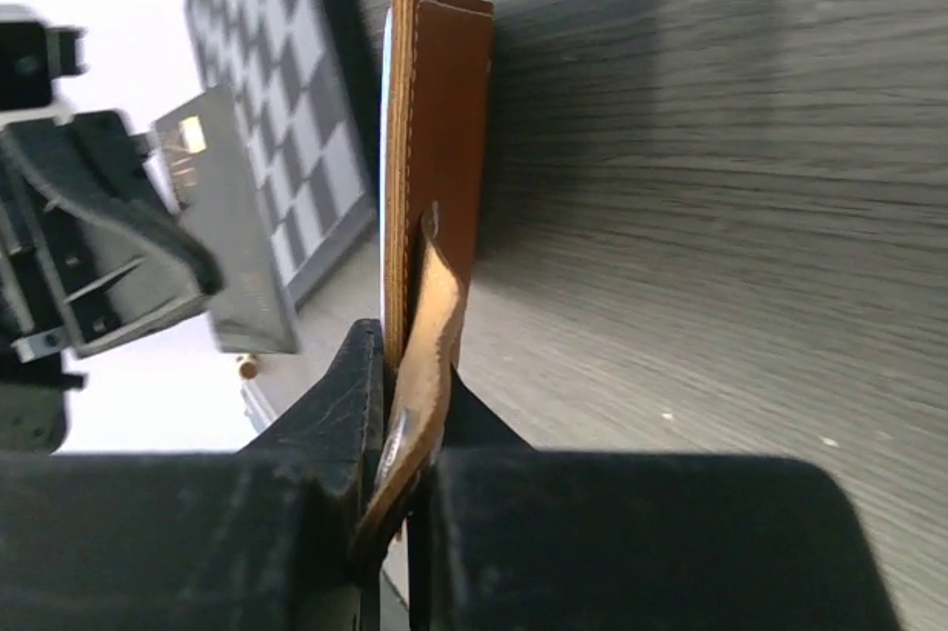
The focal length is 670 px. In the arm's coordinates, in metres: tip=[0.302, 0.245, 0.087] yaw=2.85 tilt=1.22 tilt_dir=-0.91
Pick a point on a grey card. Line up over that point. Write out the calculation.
Grey card: at (226, 223)
Going straight down, the gripper lands at: (645, 294)
Error right in the picture ≈ -0.092 m
Error up in the picture ≈ 0.008 m
Picture right, in the arm's axes = (cos(yaw), sin(yaw)) = (cos(2.85), sin(2.85)) = (-0.958, 0.287)
Picture up, in the arm's axes = (-sin(yaw), cos(yaw)) = (-0.287, -0.958)
Move = error right × picture right + error up × picture up = -0.092 × (-0.958, 0.287) + 0.008 × (-0.287, -0.958) = (0.086, -0.034) m
New position = tip + move = (0.302, 0.245) + (0.086, -0.034) = (0.388, 0.211) m
Length of the move = √(0.086² + (-0.034)²) = 0.092 m
Lined up before moving (within 0.02 m)? 0.092 ≥ 0.02, so no
